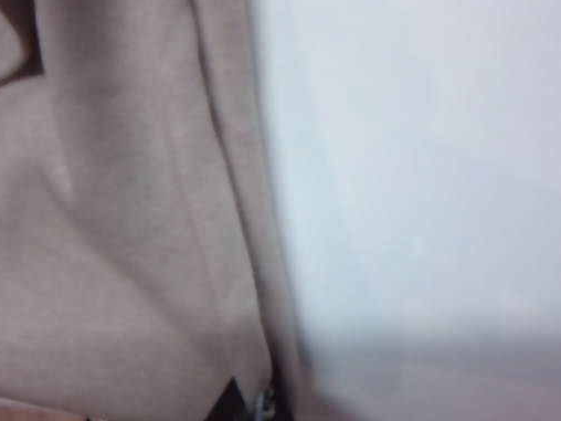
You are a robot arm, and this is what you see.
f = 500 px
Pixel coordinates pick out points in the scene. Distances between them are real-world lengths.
distance from point (x=431, y=202) to point (x=368, y=132) is roughly 1.8 centimeters
distance from point (x=368, y=199) to point (x=319, y=9) is roughly 3.9 centimeters
distance from point (x=484, y=276) to point (x=341, y=212) is roughly 3.0 centimeters
The distance between the camera and point (x=368, y=132) comes out to 9.8 centimeters.
The range from the camera to point (x=368, y=199) is 10.1 centimeters.
The distance from the camera to point (x=431, y=202) is 9.5 centimeters.
The camera depth at point (x=341, y=212) is 10.4 centimeters.
